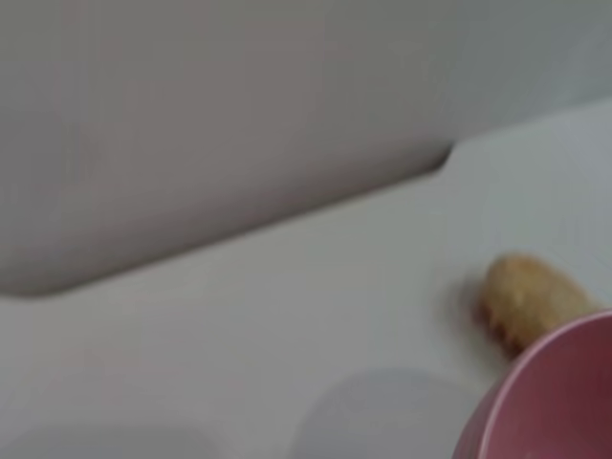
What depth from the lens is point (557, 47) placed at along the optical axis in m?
0.476

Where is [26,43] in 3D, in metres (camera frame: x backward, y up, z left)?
(-0.247, 0.079, 0.115)

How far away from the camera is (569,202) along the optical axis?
484 mm

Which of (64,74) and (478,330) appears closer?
(64,74)

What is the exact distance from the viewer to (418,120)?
0.444 meters

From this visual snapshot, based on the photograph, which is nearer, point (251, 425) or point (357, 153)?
point (251, 425)

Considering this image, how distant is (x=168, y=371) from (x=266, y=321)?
0.064 meters

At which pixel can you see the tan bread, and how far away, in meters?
(524,298), 0.350 meters

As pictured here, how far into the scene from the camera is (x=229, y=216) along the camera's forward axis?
401 mm

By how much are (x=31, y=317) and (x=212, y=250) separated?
0.369 feet

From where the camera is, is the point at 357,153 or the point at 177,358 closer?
the point at 177,358

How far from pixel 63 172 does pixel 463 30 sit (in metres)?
0.271

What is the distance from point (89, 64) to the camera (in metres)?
0.269

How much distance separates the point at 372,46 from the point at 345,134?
6.8cm

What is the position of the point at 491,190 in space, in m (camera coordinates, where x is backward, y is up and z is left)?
(-0.475, 0.034, -0.155)

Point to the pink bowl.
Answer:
(554, 401)

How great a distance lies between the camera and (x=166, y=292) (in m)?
0.348

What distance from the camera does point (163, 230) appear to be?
37.7 centimetres

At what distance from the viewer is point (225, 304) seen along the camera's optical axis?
0.350 metres
